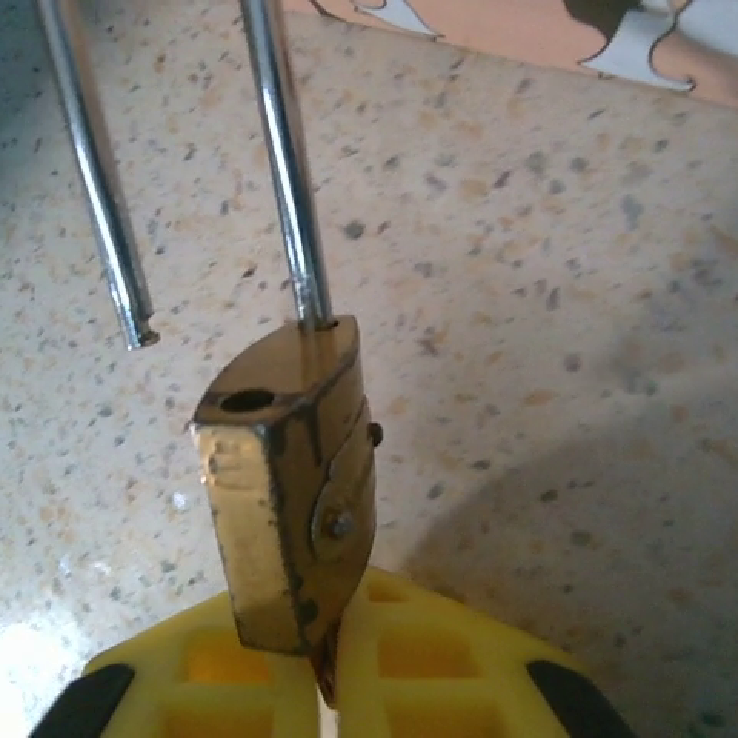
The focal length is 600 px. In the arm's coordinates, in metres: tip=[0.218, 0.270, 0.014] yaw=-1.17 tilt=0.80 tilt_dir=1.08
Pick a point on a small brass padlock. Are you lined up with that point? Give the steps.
Small brass padlock: pixel (288, 437)
Where the gripper would land if it went straight down: (346, 591)
Offset right in the picture ~ 0.019 m (measured parallel to the ground, though from here the point appears left of the landing spot)
Offset up in the picture ~ 0.024 m
Picture right, in the arm's axes = (cos(yaw), sin(yaw)) = (cos(-1.17), sin(-1.17)) = (0.390, -0.921)
Picture up, in the arm's axes = (-sin(yaw), cos(yaw)) = (0.921, 0.390)
Move = offset right * picture right + offset up * picture up = 0.019 * (0.390, -0.921) + 0.024 * (0.921, 0.390) = (0.030, -0.008) m
Goal = tip + move = (0.218, 0.270) + (0.030, -0.008) = (0.248, 0.262) m
Length of the move = sqrt(0.030**2 + (-0.008)**2) = 0.031 m
Lined up (within 0.02 m)? 0.031 >= 0.02, so no
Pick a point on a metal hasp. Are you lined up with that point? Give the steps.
Metal hasp: pixel (103, 168)
Where the gripper would land if it went straight down: (346, 591)
Offset right in the picture ~ -0.001 m
Offset up in the picture ~ 0.052 m
Picture right, in the arm's axes = (cos(yaw), sin(yaw)) = (cos(-1.17), sin(-1.17)) = (0.390, -0.921)
Picture up, in the arm's axes = (-sin(yaw), cos(yaw)) = (0.921, 0.390)
Move = offset right * picture right + offset up * picture up = -0.001 * (0.390, -0.921) + 0.052 * (0.921, 0.390) = (0.048, 0.021) m
Goal = tip + move = (0.218, 0.270) + (0.048, 0.021) = (0.266, 0.291) m
Length of the move = sqrt(0.048**2 + 0.021**2) = 0.052 m
Lined up (within 0.02 m)? 0.052 >= 0.02, so no
